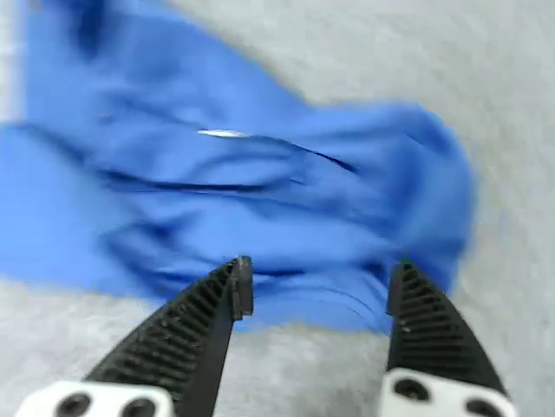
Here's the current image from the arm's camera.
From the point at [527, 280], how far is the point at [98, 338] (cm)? approximately 30.2 centimetres
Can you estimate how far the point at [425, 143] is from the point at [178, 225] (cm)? approximately 17.4 centimetres
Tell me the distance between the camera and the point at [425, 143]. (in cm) approximately 26.7 centimetres
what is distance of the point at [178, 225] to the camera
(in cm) approximately 26.1 centimetres
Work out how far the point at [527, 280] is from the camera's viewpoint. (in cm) approximately 28.3 centimetres
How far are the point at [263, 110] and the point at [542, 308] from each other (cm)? approximately 24.6 centimetres
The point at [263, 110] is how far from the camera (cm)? approximately 25.9 centimetres
